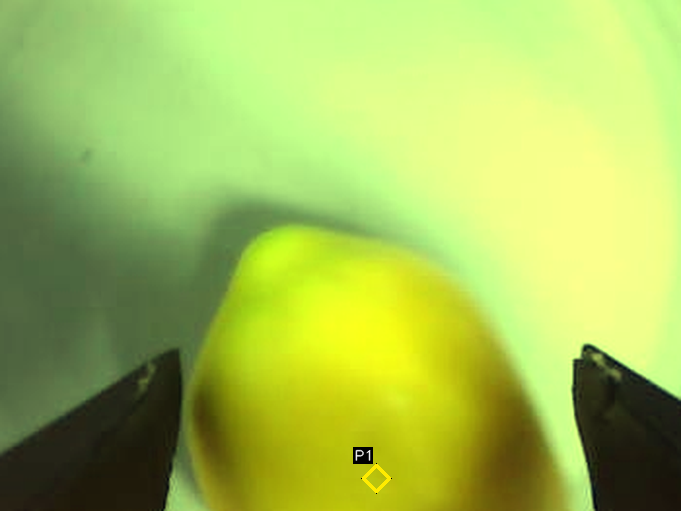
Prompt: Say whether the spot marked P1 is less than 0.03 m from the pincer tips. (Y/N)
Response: Y

